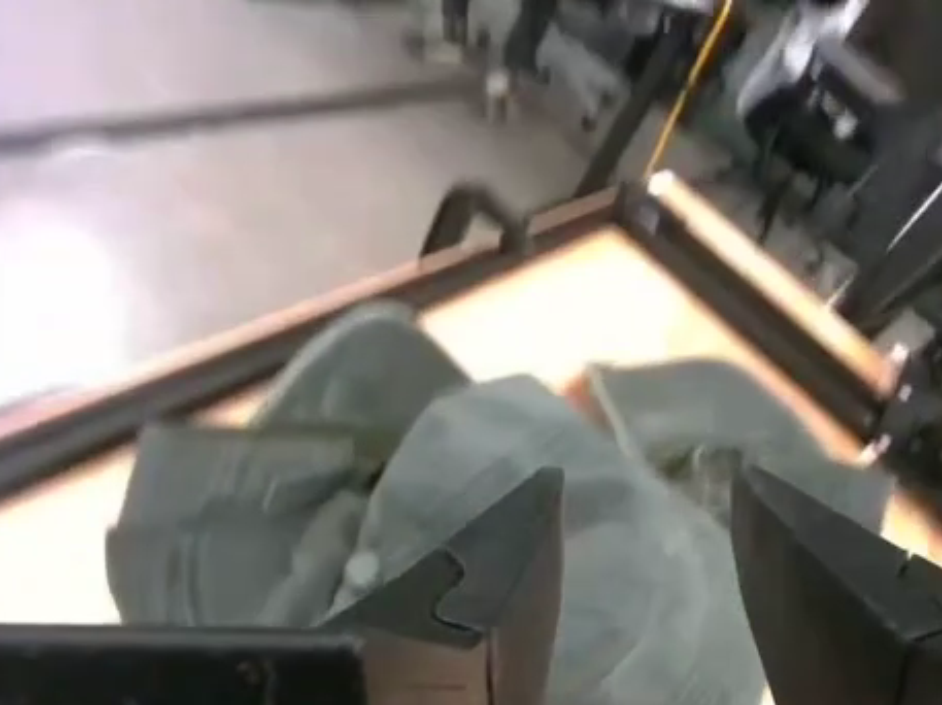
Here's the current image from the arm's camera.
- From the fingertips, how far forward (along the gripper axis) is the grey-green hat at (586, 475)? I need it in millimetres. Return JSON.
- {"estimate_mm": 162}
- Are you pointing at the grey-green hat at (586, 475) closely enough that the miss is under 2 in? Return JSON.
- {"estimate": false}
